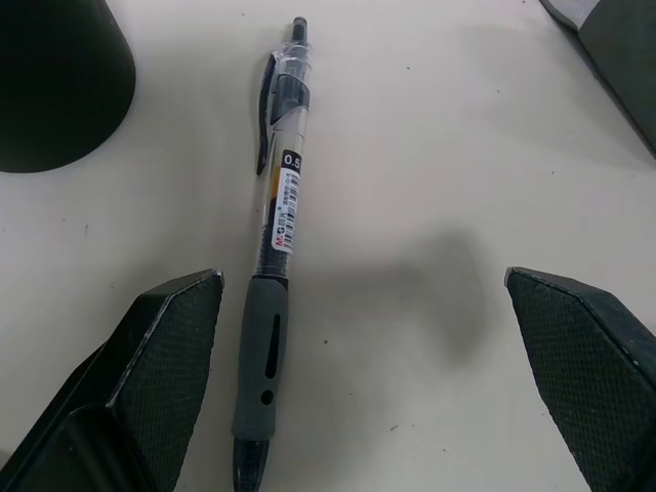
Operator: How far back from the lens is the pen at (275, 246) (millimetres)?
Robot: 109 millimetres
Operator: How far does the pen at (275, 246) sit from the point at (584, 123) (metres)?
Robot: 0.106 metres
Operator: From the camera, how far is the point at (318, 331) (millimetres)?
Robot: 108 millimetres
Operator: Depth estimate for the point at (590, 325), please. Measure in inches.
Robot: 2.7 inches
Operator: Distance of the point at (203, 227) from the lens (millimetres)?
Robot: 115 millimetres
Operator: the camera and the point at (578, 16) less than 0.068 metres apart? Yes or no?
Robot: no
